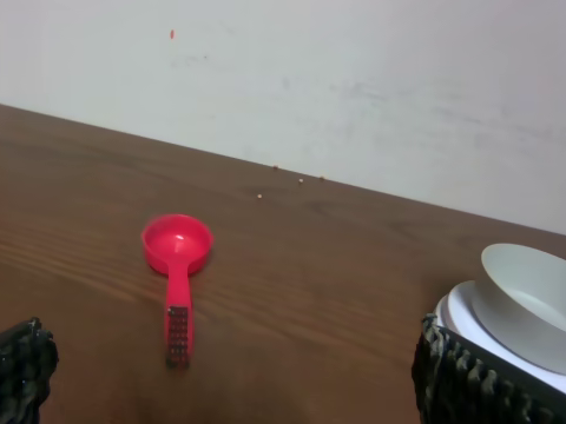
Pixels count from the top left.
Figure out whether the bowl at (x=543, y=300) lies left or right of the hand.
right
The scoop: left or right of the hand?
left
How far into the scene is the scoop, counting from the camera in cm? Round it. Digits only.
38
How far forward, along the gripper's axis, is the bowl from the tips of the jaws in cm? Round it. Digits only.
21
